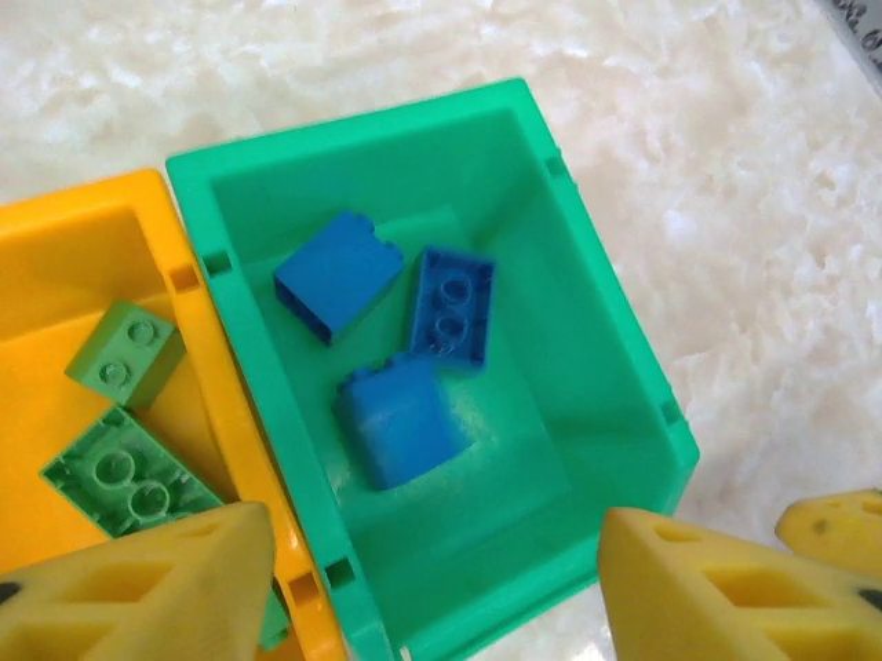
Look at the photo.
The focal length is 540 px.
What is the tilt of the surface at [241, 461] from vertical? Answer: 84 degrees
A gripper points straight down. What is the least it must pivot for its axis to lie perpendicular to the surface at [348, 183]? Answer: 89 degrees
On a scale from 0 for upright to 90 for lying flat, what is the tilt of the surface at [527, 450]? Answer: 90 degrees
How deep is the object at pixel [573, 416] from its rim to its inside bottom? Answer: 7.8cm
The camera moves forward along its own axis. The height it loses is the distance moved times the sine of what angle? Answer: 72 degrees
